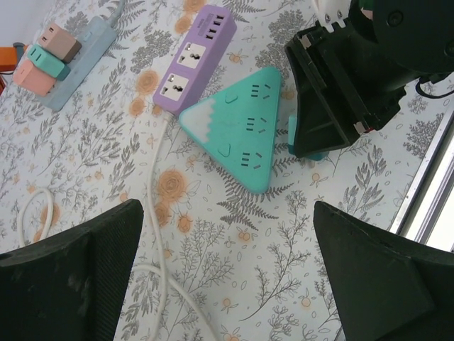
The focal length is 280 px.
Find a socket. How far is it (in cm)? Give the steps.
Position in the image: (232, 123)
Endpoints: (225, 89), (270, 176)
Span in the image = √((270 − 225)² + (176 − 89)²) = 98 px
Physical span ≈ 11.7 cm
Distance from the camera = focal length × physical span ÷ span in the image = 280 × 11.7 ÷ 98 = 33.4 cm
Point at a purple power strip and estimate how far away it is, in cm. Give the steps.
Position in the image: (185, 81)
Endpoints: (178, 49), (214, 69)
Span in the image = √((214 − 178)² + (69 − 49)²) = 41 px
Physical span ≈ 5.7 cm
Distance from the camera = focal length × physical span ÷ span in the image = 280 × 5.7 ÷ 41 = 38.9 cm
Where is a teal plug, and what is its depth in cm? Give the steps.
Position in the image: (46, 62)
Endpoints: (43, 70), (53, 55)
Span in the image = √((53 − 43)² + (70 − 55)²) = 18 px
Physical span ≈ 2.9 cm
Distance from the camera = focal length × physical span ÷ span in the image = 280 × 2.9 ÷ 18 = 45.1 cm
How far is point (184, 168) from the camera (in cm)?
37.8
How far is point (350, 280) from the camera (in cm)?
10.3
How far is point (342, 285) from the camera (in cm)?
11.0
